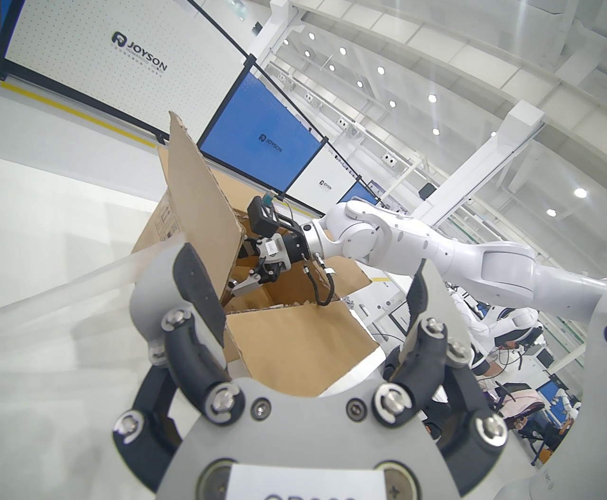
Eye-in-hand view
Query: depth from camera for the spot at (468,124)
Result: 5716 mm
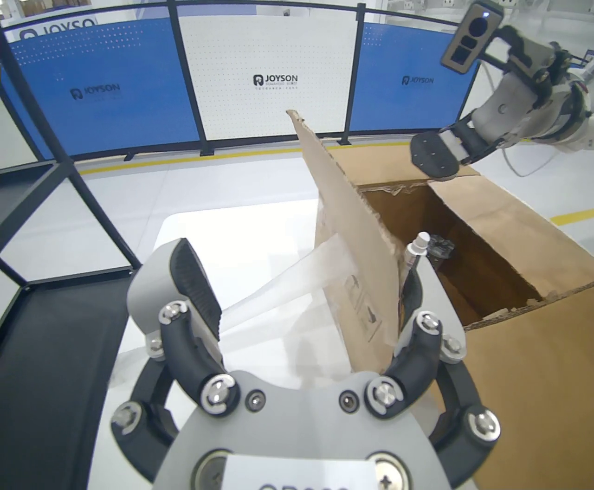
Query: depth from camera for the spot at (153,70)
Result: 1727 mm
